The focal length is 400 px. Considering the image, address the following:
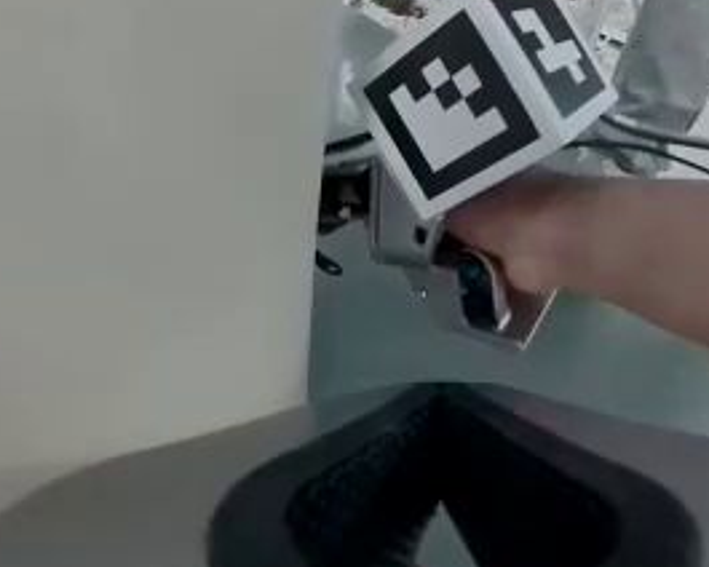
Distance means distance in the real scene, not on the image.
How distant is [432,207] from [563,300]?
1.360 feet

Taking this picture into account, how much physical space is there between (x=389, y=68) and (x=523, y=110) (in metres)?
0.05

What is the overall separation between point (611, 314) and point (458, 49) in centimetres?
49.0

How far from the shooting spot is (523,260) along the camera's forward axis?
17.5 cm

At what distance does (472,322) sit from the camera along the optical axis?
8.07 inches

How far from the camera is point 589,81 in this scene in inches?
4.72

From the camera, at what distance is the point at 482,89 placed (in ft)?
0.37

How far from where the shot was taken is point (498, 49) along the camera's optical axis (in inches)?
4.08

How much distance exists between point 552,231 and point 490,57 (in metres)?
0.09

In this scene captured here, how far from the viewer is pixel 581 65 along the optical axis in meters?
0.12

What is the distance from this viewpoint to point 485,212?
0.17 meters

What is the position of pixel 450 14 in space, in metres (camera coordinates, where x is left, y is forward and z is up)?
(-0.029, 0.107, 0.085)

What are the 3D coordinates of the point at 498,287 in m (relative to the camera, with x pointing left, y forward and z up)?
(-0.070, 0.190, -0.004)

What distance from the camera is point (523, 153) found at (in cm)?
11.7

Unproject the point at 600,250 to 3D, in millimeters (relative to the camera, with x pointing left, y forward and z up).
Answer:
(-103, 151, 10)

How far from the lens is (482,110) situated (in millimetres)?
117
